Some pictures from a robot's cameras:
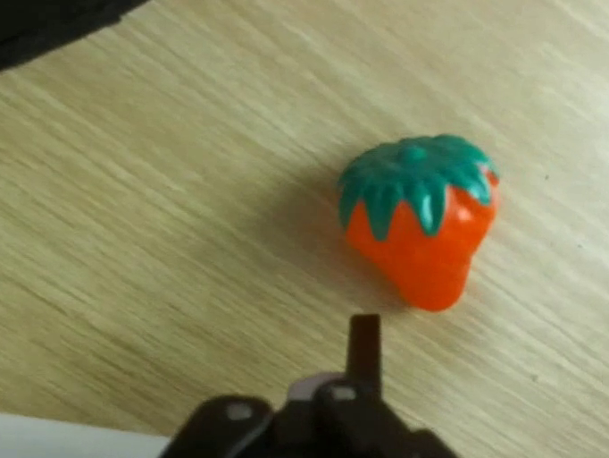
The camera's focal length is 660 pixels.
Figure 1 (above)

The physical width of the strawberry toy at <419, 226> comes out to 0.042 meters.
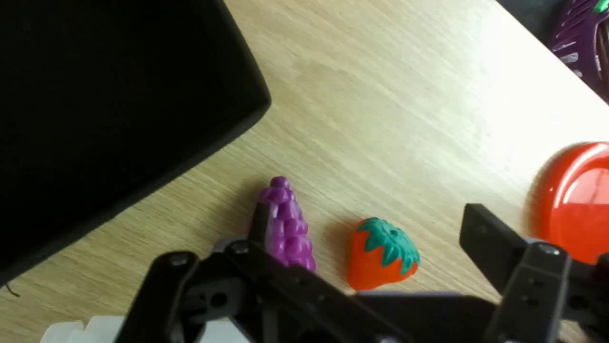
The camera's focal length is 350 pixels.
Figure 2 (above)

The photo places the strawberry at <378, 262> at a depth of 0.207 meters.
